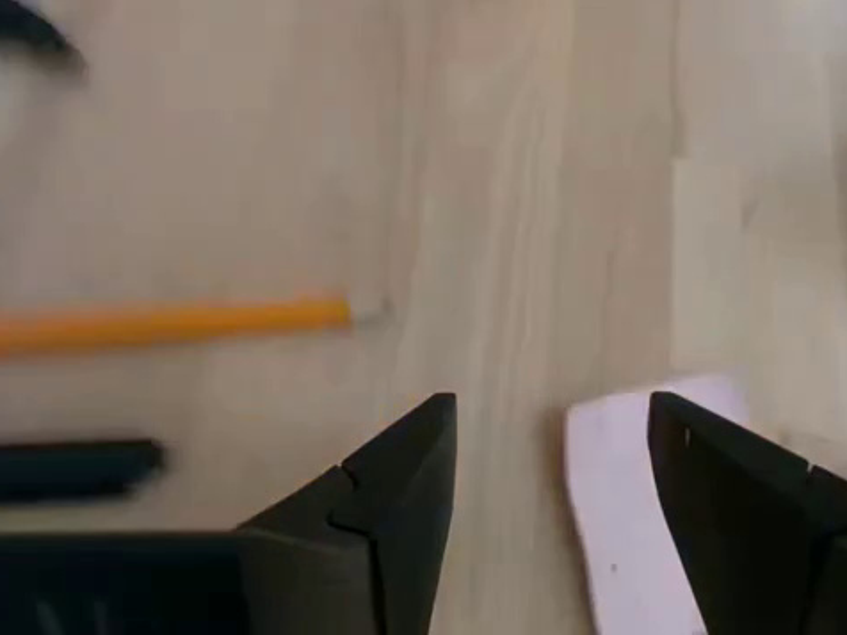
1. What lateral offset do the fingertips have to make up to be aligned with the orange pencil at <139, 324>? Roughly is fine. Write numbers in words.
nine centimetres left
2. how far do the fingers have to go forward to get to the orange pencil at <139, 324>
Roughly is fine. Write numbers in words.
three centimetres
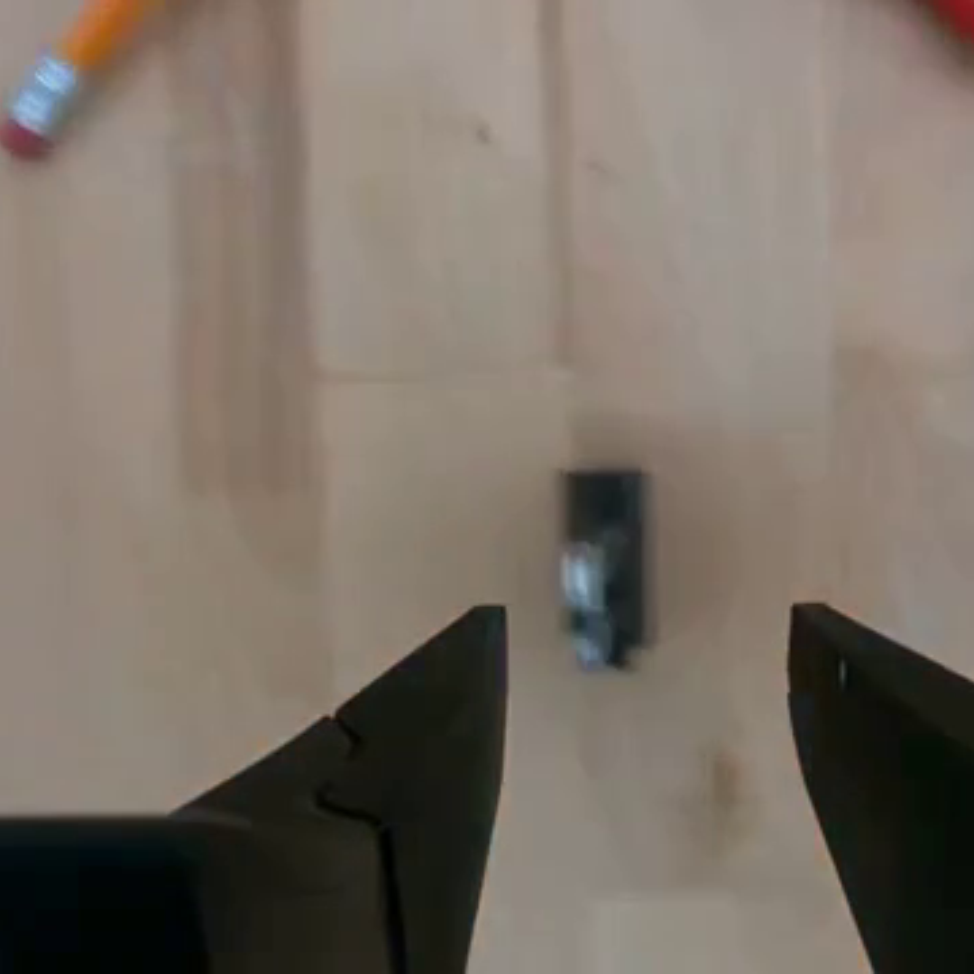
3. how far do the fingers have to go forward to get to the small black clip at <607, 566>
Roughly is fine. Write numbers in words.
five centimetres
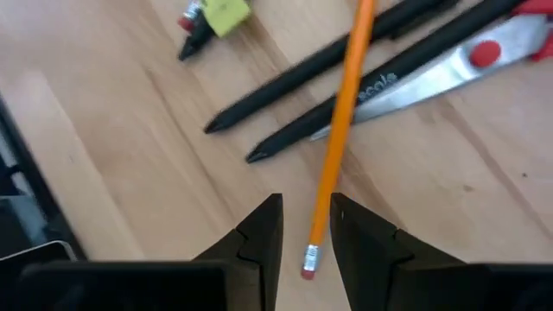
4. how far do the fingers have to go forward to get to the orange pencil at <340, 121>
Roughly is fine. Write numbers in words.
two centimetres
